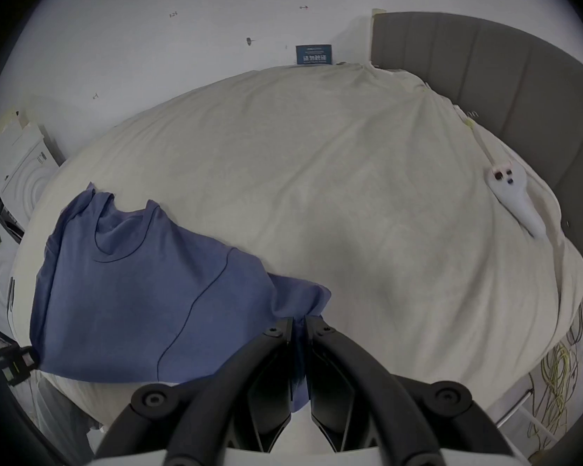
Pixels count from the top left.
[INFO] farther one between point 465,227 and point 470,180: point 470,180
[INFO] nearer to lens (point 276,195 / point 184,161): point 276,195
[INFO] camera-nearest of point 377,210 and point 155,158: point 377,210
[INFO] point 430,212 depth (centimeters): 18.2
